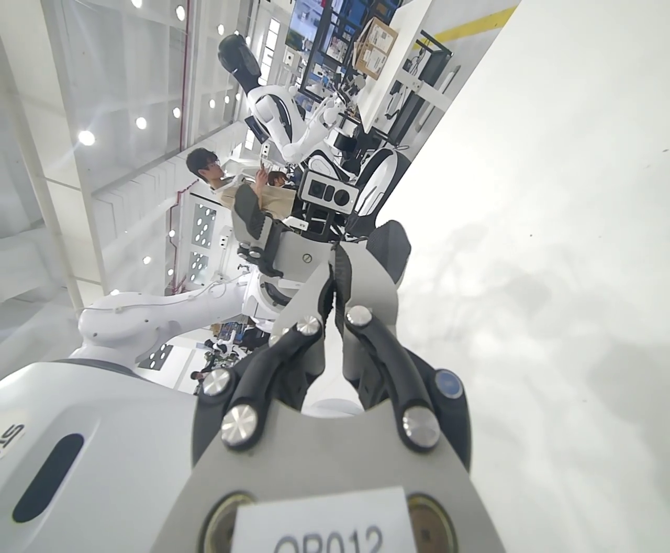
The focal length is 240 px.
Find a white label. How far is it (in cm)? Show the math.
Position in the image: (320, 517)
Opposite edges: (235, 519), (410, 519)
Size in pixels = 410 - 235 = 175 px
Actual size ≈ 3.2 cm
Distance from the camera = focal length · actual size / size in pixels = 240 · 3.2 / 175 = 4.4 cm
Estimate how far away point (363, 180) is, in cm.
192.6
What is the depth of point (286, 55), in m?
4.293
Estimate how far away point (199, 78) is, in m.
4.362
